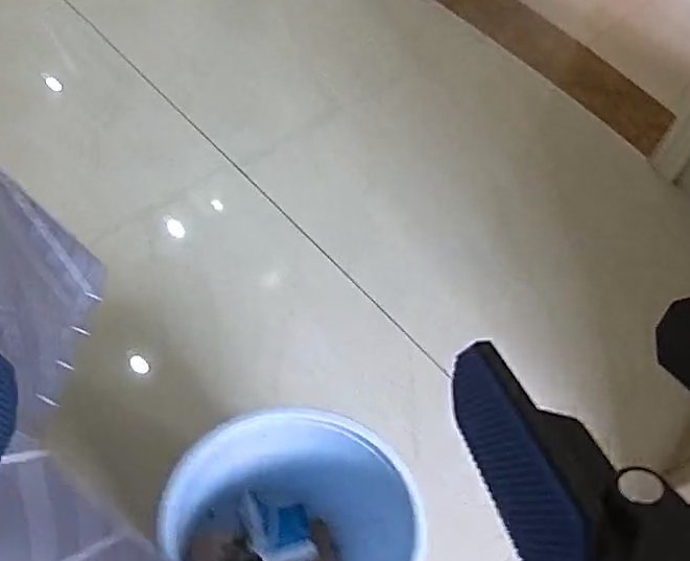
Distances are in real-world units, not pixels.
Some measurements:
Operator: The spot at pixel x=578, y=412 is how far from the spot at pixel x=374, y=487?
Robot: 0.470 metres.
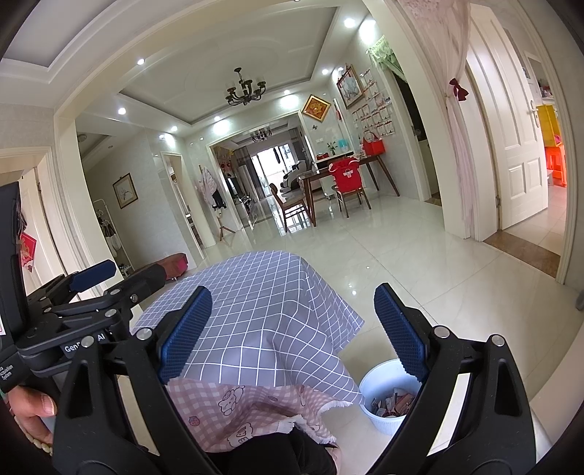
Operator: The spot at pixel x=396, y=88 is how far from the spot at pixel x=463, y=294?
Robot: 2.373 metres.
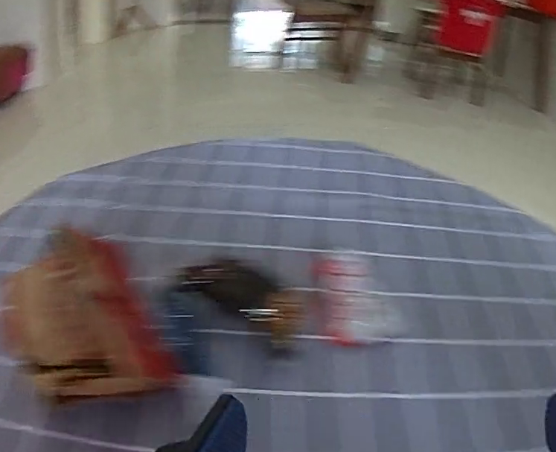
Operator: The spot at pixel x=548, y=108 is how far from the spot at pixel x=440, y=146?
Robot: 1.240 metres.
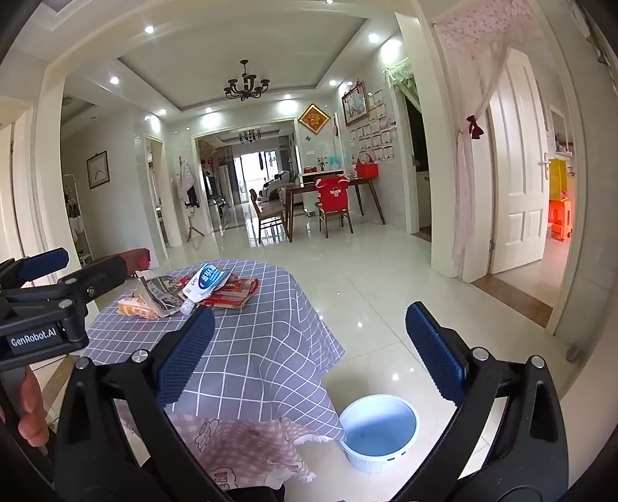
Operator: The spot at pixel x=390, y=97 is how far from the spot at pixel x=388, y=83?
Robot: 0.182 metres.
